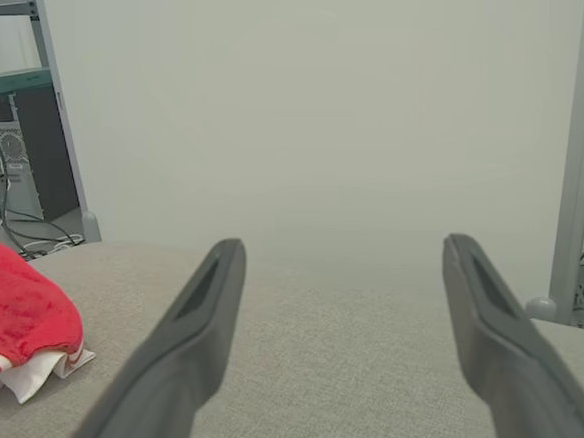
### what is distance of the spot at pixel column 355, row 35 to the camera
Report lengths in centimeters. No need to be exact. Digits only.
69

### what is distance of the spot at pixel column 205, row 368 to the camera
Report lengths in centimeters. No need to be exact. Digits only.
8

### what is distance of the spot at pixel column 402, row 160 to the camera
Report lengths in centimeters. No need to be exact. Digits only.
70

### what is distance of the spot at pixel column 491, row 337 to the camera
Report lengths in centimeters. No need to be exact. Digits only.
8

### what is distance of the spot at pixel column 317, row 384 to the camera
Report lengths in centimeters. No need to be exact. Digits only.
33

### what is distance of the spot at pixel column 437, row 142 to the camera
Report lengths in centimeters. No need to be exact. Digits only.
67

